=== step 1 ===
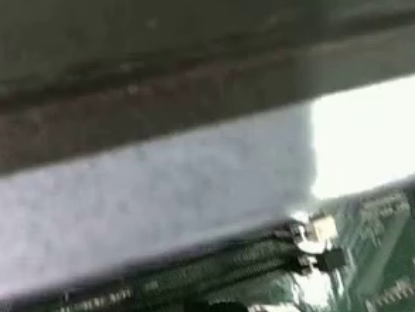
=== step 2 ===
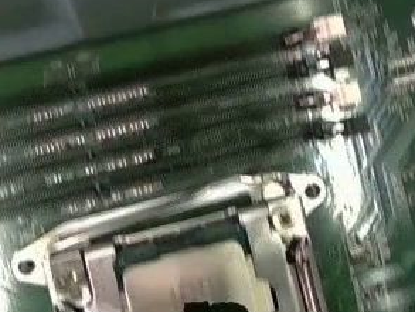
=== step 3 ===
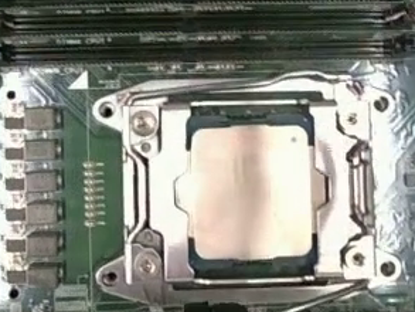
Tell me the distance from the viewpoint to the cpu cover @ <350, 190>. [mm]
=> 190
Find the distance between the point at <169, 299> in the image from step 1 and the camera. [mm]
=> 179
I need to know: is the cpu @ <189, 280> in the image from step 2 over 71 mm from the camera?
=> yes
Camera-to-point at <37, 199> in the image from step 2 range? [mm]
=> 173
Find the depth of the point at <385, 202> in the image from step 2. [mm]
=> 193
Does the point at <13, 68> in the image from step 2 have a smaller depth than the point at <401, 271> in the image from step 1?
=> yes
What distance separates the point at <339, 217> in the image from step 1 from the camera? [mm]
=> 196
